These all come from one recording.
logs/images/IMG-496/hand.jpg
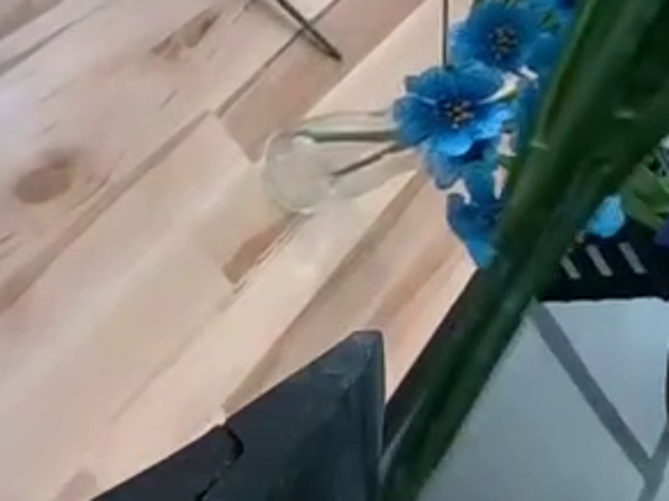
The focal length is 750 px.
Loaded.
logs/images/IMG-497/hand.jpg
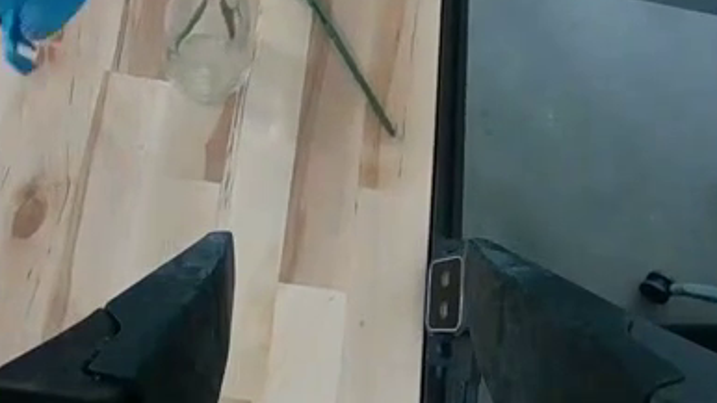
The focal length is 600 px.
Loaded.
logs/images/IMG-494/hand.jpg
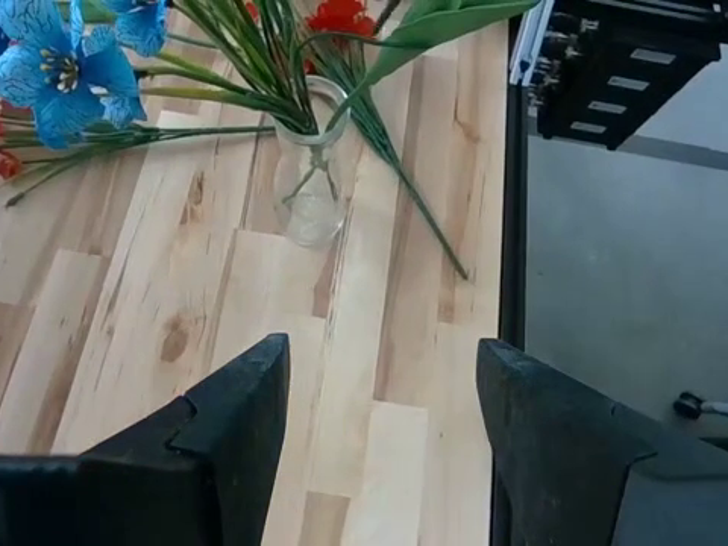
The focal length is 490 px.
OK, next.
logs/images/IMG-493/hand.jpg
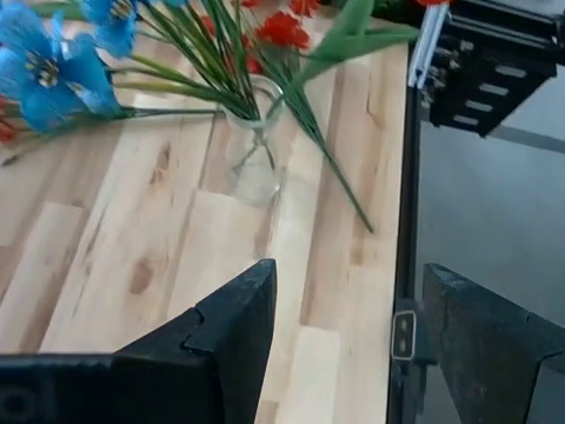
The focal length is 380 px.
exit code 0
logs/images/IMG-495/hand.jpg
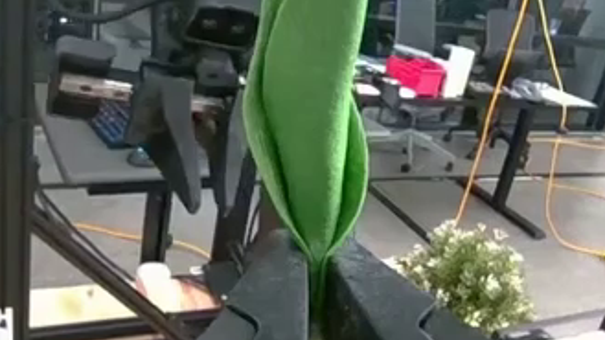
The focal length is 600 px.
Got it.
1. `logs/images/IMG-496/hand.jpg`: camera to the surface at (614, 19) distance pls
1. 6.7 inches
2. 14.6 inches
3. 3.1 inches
3
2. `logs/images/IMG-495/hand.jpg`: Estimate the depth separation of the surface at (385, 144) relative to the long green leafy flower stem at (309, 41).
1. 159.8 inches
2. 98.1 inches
1
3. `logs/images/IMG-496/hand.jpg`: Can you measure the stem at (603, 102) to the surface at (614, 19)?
0.4 inches
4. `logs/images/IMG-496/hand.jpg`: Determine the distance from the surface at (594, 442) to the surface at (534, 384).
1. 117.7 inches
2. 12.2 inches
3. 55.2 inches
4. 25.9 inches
2
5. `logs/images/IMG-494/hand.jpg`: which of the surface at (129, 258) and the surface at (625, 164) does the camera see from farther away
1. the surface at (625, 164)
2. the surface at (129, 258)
1
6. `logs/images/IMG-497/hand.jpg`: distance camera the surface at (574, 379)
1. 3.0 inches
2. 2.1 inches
1
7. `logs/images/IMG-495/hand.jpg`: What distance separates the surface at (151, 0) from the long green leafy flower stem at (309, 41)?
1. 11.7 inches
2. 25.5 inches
1
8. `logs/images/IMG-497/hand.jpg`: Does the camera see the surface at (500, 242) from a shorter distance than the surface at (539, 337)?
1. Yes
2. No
2
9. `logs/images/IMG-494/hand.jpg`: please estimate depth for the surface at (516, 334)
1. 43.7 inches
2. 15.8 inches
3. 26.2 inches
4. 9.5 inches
2
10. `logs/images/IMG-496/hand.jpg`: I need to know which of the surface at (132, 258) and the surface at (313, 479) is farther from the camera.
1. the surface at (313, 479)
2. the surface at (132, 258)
2
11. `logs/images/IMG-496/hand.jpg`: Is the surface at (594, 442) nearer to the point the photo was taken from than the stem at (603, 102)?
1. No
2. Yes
1
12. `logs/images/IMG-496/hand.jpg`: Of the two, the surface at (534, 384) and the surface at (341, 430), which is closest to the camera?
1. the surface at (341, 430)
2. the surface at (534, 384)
1
